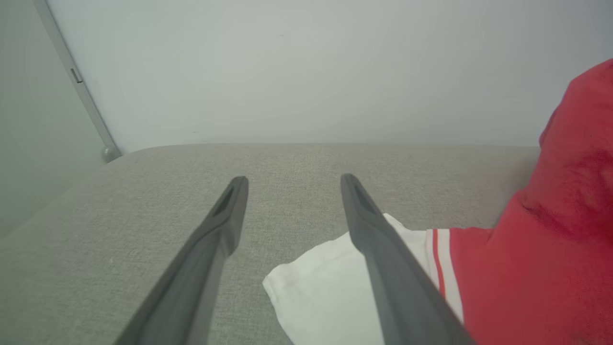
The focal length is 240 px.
Which would the camera see as farther away: point x=224, y=332 or point x=132, y=207? Reply in plain English. Answer: Point x=132, y=207 is the farther one.
Can you estimate how far point x=177, y=264 is from point x=141, y=197? Reply in plain English. Answer: Around 11.6 in.
Depth reading at point x=123, y=53? Reply in plain English. Answer: Roughly 22.3 in.
I'm trying to tell which is farther from the camera, point x=207, y=241 or point x=141, y=197. Reply in plain English. Answer: Point x=141, y=197 is further away.
Which is nearer to the camera, would you say: point x=177, y=264 or point x=126, y=313? Reply in plain English. Answer: Point x=177, y=264 is closer to the camera.
